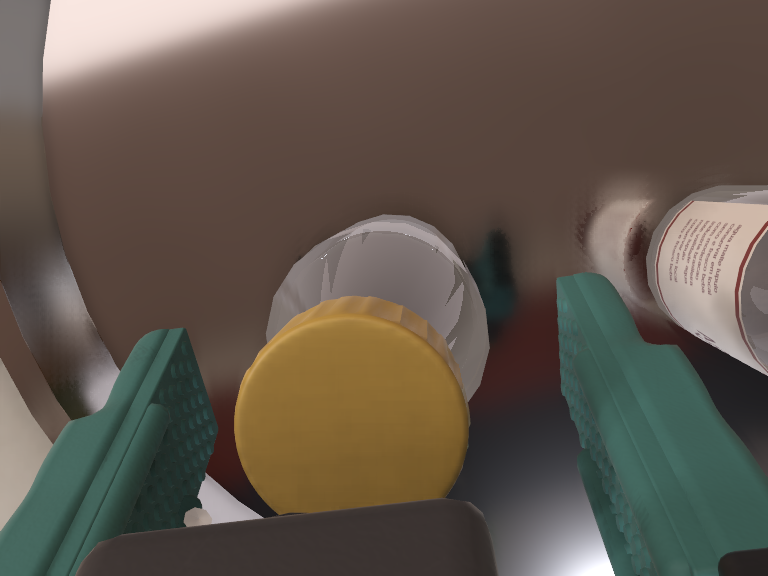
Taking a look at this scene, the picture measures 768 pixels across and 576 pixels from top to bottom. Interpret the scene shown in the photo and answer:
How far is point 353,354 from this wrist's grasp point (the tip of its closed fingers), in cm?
6.1

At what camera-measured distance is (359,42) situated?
0.756ft

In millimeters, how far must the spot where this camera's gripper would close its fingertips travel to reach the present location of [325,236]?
90

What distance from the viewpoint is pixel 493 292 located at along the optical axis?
23.9 cm

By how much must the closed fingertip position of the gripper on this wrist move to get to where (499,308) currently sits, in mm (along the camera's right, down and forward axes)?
(39, -8, 82)

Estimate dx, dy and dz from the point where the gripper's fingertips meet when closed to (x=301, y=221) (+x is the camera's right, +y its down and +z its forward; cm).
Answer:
(-2.6, -3.7, 8.2)

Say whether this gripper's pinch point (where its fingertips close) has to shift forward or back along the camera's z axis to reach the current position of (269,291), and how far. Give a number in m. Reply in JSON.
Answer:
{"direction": "forward", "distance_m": 0.085}

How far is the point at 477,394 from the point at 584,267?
0.055 meters

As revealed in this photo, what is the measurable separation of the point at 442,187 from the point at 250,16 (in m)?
0.082

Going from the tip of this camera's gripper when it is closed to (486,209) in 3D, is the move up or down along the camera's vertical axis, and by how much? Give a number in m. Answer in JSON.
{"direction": "up", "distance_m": 0.040}

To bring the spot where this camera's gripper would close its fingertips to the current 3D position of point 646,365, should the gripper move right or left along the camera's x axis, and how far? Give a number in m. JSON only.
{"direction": "right", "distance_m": 0.043}

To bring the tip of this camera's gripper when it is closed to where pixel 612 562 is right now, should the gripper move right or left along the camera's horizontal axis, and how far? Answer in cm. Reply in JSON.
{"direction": "right", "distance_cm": 3.7}

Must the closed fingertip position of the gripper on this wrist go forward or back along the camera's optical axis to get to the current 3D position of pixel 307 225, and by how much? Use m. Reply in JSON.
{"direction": "forward", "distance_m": 0.082}

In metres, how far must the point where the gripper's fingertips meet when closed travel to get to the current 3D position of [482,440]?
0.102

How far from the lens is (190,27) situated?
0.232m

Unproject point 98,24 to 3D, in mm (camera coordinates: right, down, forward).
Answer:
(-92, -85, 234)

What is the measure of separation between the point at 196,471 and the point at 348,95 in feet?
0.436

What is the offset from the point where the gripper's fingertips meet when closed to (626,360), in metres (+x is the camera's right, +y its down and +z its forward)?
(0.041, -0.003, -0.040)

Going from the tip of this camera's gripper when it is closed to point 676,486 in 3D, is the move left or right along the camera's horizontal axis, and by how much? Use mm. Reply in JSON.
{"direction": "right", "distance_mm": 39}

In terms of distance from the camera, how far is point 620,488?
0.366 feet
